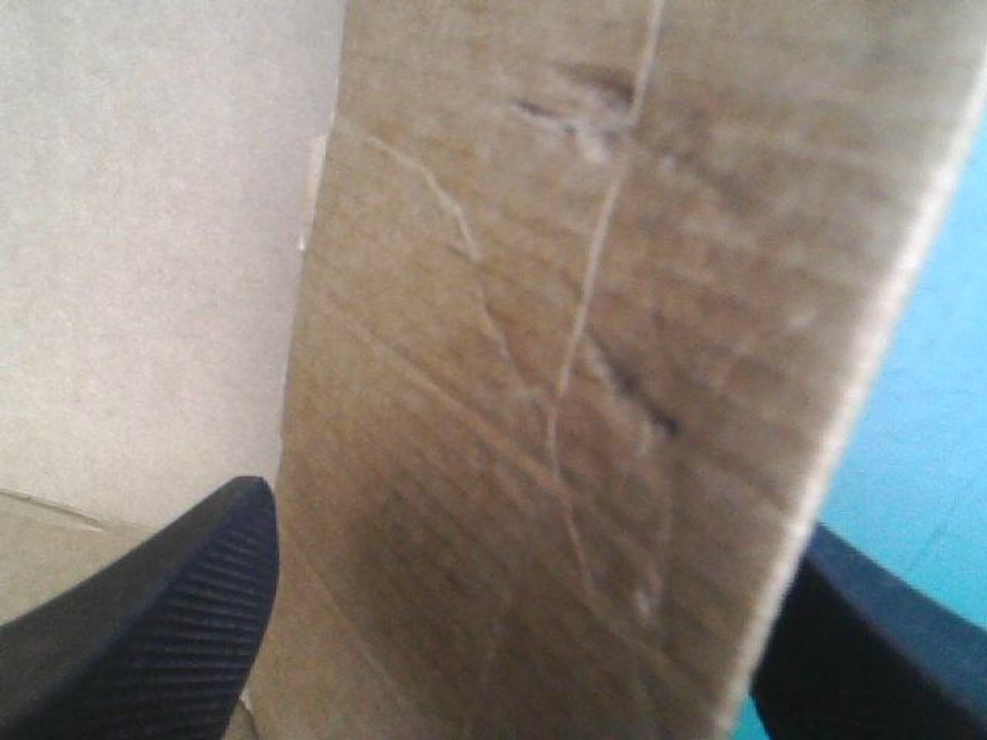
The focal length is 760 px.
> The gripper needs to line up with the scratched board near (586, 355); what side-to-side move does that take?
right 9 mm
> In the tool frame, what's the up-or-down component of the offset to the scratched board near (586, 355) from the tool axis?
up 42 mm
